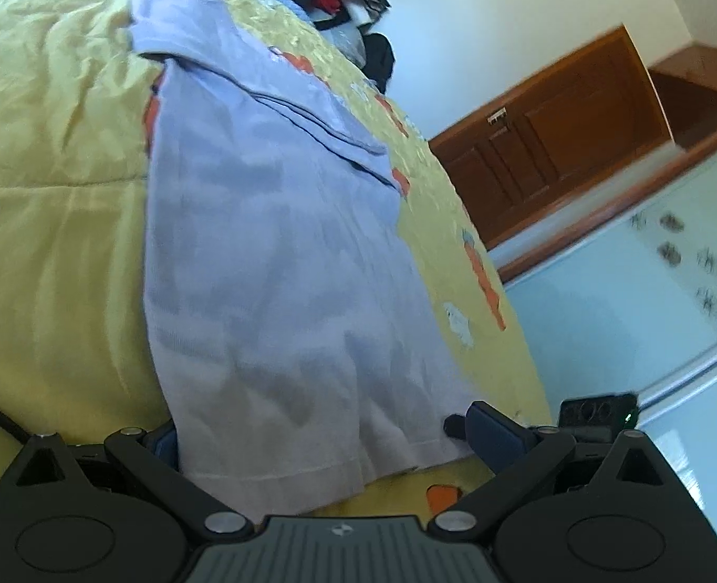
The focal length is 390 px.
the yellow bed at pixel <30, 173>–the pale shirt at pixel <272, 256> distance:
0.140m.
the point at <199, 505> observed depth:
0.060m.
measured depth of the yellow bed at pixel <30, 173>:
0.112m.
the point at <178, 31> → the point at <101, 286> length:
0.233m.
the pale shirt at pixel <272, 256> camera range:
0.221m.
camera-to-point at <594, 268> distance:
1.510m.
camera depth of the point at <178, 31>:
0.233m.
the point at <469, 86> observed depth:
2.086m.
